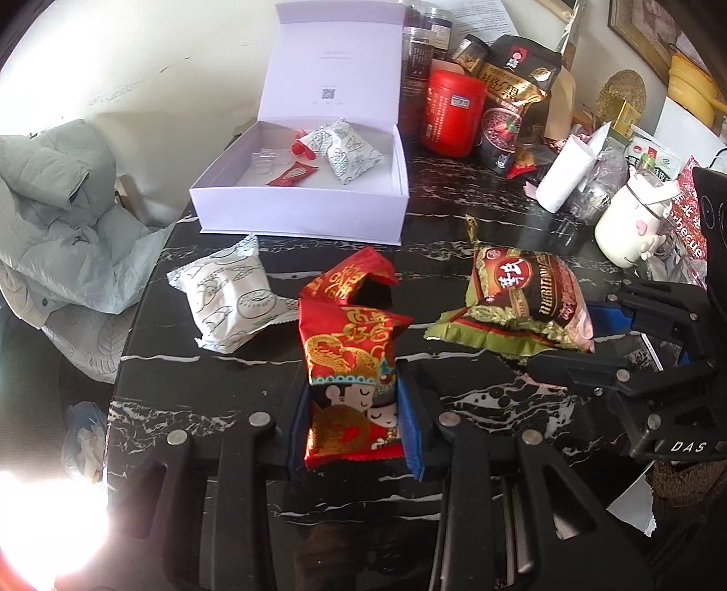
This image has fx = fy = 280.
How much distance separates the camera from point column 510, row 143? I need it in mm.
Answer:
about 379 millimeters
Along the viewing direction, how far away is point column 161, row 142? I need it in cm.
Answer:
about 53.9 centimeters
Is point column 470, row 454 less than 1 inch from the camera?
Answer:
no
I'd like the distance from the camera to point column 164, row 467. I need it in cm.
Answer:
about 5.0 centimeters
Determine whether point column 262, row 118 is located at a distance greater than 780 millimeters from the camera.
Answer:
no
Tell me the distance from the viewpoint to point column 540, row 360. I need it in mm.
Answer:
about 103 millimeters
